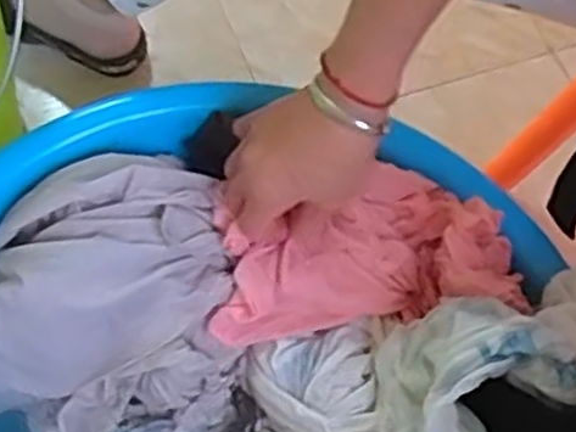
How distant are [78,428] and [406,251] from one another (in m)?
0.253

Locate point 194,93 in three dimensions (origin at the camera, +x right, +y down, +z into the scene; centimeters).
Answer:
(-6.9, -9.0, 60.9)

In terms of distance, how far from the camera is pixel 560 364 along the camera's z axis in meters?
0.490

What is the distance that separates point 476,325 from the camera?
498mm

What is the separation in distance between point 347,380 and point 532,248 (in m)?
0.159

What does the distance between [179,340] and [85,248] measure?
8.8 centimetres

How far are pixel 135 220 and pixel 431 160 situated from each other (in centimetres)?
20.9

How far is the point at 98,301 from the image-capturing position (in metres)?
0.541

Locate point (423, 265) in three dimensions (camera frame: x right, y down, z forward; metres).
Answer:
(0.092, 0.034, 0.584)

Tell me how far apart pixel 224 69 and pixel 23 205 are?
1.052ft

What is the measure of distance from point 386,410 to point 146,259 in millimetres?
184

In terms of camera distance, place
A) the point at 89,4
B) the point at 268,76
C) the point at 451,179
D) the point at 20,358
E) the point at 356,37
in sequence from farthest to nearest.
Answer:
the point at 268,76, the point at 89,4, the point at 451,179, the point at 20,358, the point at 356,37

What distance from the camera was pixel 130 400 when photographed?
0.582 m

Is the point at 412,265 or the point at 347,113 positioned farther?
the point at 412,265

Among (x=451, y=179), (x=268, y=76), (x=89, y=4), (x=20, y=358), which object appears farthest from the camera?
(x=268, y=76)

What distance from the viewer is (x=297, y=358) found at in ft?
1.856

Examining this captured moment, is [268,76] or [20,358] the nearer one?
[20,358]

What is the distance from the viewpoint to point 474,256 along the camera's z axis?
547mm

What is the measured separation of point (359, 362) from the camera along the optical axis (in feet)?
1.822

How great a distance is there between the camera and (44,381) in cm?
55.9

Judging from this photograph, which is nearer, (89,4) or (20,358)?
(20,358)

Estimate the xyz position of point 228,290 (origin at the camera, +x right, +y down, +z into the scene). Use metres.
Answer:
(-0.041, 0.051, 0.573)

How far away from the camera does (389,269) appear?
1.830ft
